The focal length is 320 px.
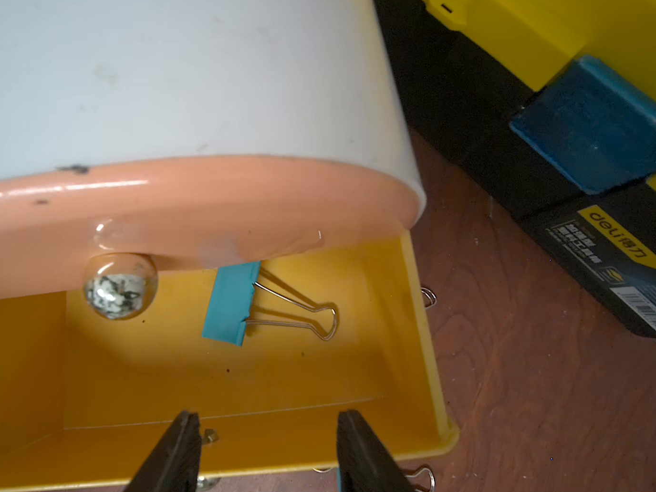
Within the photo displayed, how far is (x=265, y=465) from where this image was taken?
0.432ft

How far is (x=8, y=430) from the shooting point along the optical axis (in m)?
0.141

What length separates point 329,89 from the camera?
8.1 cm

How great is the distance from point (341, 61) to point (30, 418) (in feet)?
0.754

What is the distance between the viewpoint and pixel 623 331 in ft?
1.077

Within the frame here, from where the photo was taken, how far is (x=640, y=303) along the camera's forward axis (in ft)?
0.900

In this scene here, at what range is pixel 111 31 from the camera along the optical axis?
61 millimetres

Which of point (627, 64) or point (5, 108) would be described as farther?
point (627, 64)

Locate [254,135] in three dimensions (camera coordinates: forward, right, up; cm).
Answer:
(6.6, -1.6, 2.2)

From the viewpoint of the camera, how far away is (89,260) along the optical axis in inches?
3.48

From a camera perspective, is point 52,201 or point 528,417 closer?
point 52,201

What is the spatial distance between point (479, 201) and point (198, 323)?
0.905 feet

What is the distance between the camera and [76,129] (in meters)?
0.055

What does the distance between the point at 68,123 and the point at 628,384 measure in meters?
0.425

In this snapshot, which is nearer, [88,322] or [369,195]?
[369,195]

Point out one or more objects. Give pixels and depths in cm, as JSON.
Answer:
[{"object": "pulled-out yellow drawer", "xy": [1, 373], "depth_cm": 14.1}]

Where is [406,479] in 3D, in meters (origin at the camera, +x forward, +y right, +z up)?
(0.074, 0.016, -0.048)

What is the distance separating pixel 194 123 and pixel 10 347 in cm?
18.6
